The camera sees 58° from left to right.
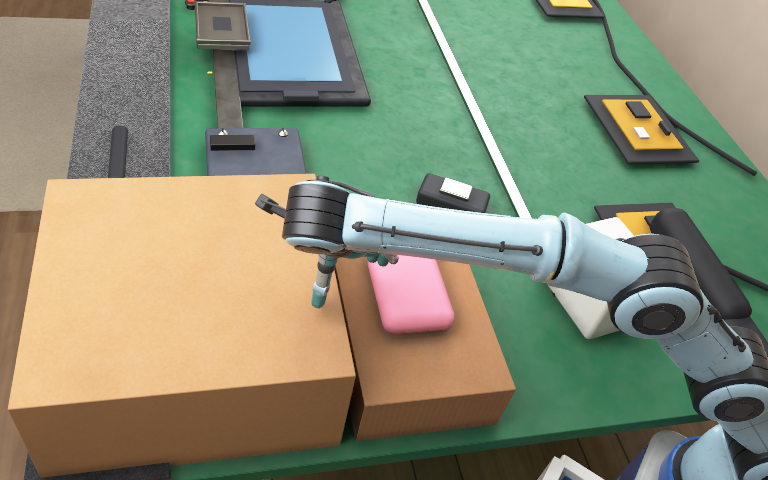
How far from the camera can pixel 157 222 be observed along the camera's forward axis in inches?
44.93

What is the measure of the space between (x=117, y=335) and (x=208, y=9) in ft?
3.98

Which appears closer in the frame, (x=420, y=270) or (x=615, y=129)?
(x=420, y=270)

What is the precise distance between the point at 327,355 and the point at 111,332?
311 mm

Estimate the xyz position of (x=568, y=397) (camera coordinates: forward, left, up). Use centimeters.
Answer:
(129.2, -34.7, -29.6)

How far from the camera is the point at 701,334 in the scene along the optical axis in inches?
35.09

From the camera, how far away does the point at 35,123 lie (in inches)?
103.81

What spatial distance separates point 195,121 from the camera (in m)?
1.68

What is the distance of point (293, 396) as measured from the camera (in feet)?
3.30

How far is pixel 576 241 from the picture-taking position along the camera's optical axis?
31.61 inches

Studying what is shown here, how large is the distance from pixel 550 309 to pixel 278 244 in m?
0.61

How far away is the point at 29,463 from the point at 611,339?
3.530 feet

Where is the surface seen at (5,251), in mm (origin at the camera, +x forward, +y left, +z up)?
(2210, 1218, -37)

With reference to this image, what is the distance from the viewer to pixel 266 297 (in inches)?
42.12

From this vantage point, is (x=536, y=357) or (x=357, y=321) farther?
(x=536, y=357)

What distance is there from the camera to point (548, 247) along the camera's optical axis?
2.638 feet

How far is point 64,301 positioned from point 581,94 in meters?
1.56

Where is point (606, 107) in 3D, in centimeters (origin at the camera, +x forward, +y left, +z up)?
(194.5, -63.0, 37.5)

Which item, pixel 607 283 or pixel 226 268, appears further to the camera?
pixel 226 268

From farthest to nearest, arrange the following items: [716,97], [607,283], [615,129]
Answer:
1. [716,97]
2. [615,129]
3. [607,283]

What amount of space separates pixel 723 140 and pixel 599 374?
1.01 metres

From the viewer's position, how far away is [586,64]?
2154mm

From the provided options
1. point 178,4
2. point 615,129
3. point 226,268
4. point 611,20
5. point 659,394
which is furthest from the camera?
point 611,20
